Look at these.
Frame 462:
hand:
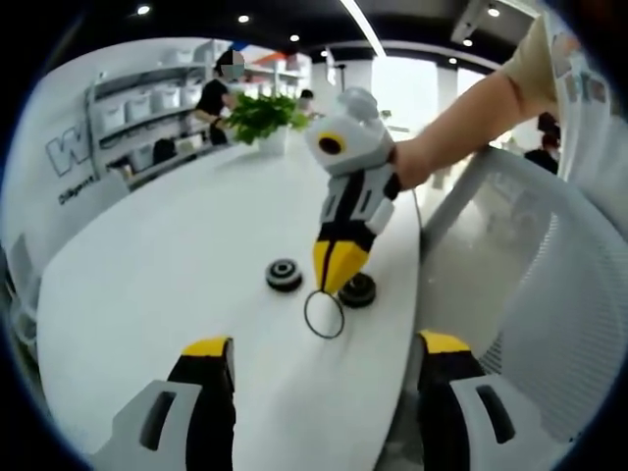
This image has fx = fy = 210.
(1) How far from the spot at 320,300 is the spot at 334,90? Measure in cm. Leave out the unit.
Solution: 513.6
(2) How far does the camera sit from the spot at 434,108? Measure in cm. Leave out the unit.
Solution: 357.7
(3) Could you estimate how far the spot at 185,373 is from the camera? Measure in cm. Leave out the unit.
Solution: 6.1
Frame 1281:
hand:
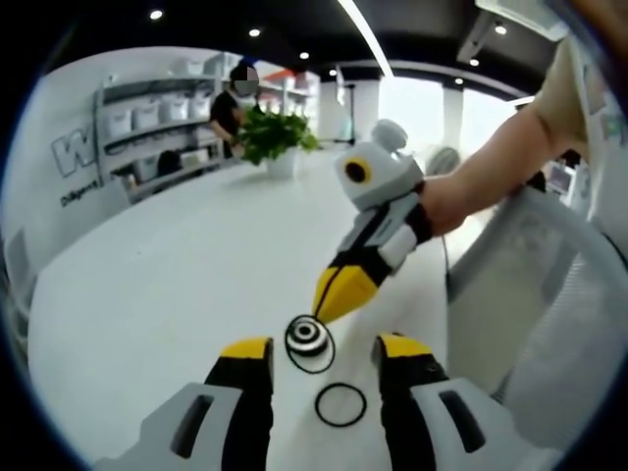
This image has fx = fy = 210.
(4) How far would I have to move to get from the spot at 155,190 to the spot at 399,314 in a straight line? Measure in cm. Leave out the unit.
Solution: 257.1
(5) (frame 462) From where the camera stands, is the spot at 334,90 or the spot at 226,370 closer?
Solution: spot at 226,370
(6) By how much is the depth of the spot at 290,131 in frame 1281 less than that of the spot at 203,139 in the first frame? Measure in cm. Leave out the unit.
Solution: 153.9
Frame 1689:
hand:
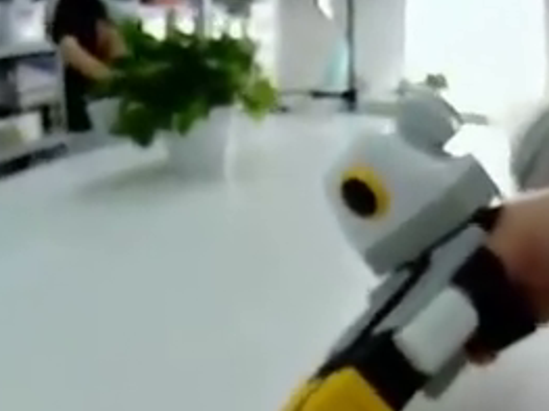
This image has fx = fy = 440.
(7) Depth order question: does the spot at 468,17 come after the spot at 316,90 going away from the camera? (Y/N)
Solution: Y
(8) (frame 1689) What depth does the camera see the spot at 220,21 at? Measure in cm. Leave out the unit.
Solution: 384.8
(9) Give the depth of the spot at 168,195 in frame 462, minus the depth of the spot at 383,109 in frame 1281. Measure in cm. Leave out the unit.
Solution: -349.9
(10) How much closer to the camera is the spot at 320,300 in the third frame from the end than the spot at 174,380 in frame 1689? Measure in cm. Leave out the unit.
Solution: 4.9
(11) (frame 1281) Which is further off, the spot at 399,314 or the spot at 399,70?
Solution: spot at 399,70
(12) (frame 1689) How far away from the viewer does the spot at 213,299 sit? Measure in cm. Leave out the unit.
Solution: 38.4
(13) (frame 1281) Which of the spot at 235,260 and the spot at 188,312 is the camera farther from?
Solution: spot at 235,260
